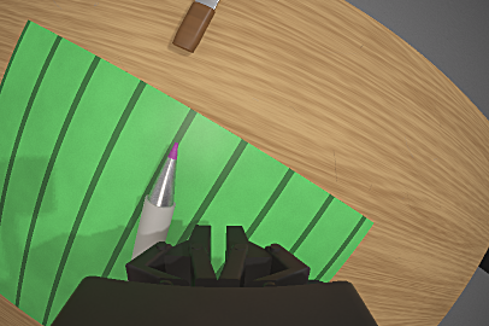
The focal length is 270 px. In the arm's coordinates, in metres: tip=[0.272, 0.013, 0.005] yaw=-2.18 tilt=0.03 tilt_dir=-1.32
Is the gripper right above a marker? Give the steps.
Marker: pixel (158, 207)
Where the gripper would land: (217, 223)
Gap right in the picture ≈ -0.032 m
Gap up in the picture ≈ 0.017 m
Picture right, in the arm's axes = (cos(yaw), sin(yaw)) = (cos(-2.18), sin(-2.18)) = (-0.572, -0.820)
Picture up, in the arm's axes = (-sin(yaw), cos(yaw)) = (0.820, -0.572)
Move = gap right × picture right + gap up × picture up = -0.032 × (-0.572, -0.820) + 0.017 × (0.820, -0.572) = (0.032, 0.017) m
New position = tip + move = (0.272, 0.013) + (0.032, 0.017) = (0.304, 0.030) m
Length of the move = √(0.032² + 0.017²) = 0.036 m
Lined up (within 0.02 m)? 0.036 ≥ 0.02, so no
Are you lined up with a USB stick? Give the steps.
USB stick: pixel (198, 19)
Where the gripper would land: (217, 223)
Gap right in the picture ≈ -0.012 m
Gap up in the picture ≈ 0.117 m
Picture right, in the arm's axes = (cos(yaw), sin(yaw)) = (cos(-2.18), sin(-2.18)) = (-0.572, -0.820)
Picture up, in the arm's axes = (-sin(yaw), cos(yaw)) = (0.820, -0.572)
Move = gap right × picture right + gap up × picture up = -0.012 × (-0.572, -0.820) + 0.117 × (0.820, -0.572) = (0.103, -0.057) m
New position = tip + move = (0.272, 0.013) + (0.103, -0.057) = (0.375, -0.044) m
Length of the move = √(0.103² + (-0.057)²) = 0.118 m
Lined up (within 0.02 m)? 0.118 ≥ 0.02, so no
